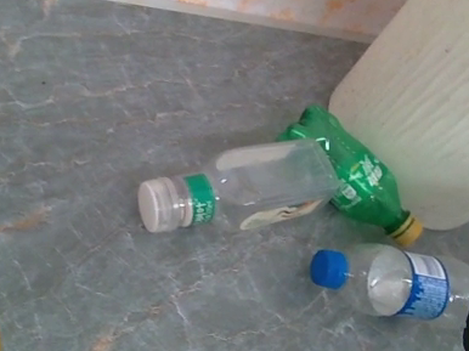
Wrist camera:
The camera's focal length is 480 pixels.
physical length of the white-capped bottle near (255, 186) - 16.6 centimetres
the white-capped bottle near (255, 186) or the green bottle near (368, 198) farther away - the green bottle
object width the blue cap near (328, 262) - 3.1 centimetres
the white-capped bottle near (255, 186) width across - 6.5 centimetres
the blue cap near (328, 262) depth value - 38.2 centimetres
